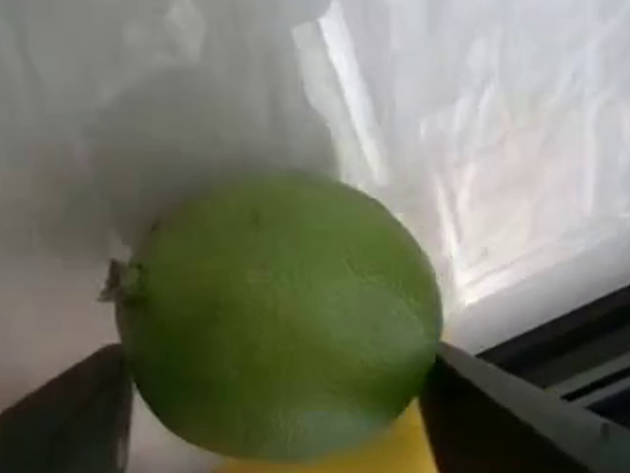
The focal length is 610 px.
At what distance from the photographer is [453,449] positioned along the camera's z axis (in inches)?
3.79

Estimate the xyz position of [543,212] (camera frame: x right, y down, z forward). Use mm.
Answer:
(47, -5, 138)

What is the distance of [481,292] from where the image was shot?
0.498 ft

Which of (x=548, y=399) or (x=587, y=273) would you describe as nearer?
(x=548, y=399)

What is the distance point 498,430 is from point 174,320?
4.7cm

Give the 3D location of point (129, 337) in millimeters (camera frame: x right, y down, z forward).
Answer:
(-29, 16, 91)

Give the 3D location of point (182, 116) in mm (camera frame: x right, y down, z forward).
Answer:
(-21, -19, 95)

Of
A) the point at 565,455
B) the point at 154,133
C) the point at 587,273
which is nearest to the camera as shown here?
the point at 565,455

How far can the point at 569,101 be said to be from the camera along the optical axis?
0.395ft

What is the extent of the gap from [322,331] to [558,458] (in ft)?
0.105

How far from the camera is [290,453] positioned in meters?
0.091

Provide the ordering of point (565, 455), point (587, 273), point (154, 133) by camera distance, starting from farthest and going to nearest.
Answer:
point (587, 273) → point (154, 133) → point (565, 455)

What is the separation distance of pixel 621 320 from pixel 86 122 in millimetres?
145

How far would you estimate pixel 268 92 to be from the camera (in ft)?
0.320

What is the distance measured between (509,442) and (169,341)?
4.8 centimetres

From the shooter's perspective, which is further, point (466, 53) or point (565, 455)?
point (466, 53)

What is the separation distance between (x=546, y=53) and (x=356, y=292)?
5.6cm

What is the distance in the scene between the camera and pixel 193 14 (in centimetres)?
8.5

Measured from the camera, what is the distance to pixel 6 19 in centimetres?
7.6

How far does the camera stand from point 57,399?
0.076 metres

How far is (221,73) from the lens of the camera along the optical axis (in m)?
0.093
